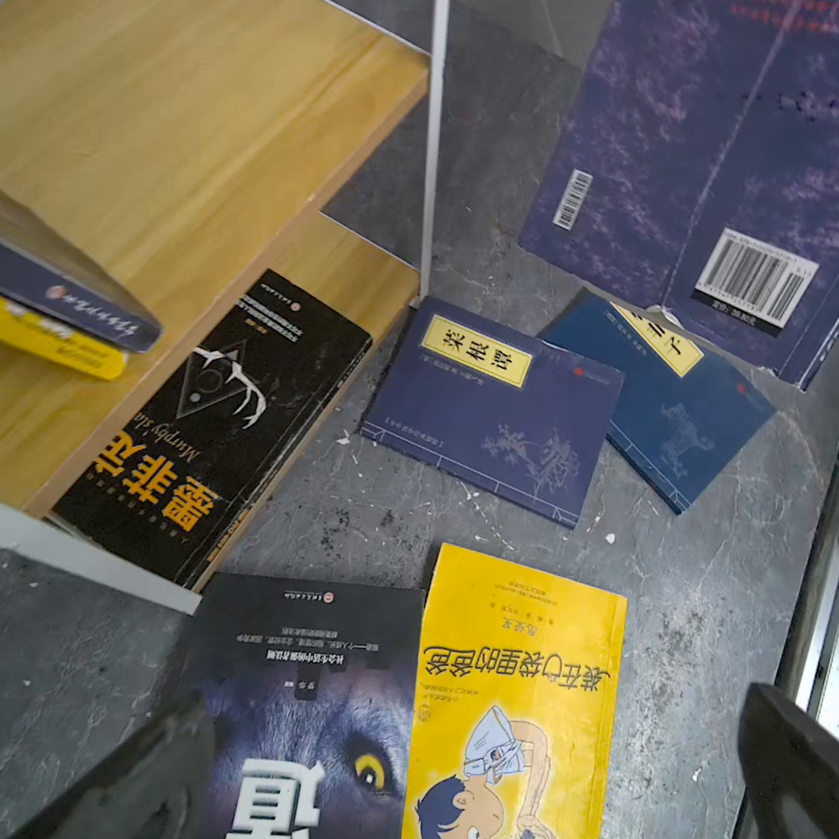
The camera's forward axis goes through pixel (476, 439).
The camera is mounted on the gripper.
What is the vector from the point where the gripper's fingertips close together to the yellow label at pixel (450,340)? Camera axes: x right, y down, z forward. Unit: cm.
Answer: (-2.3, -11.5, 36.1)
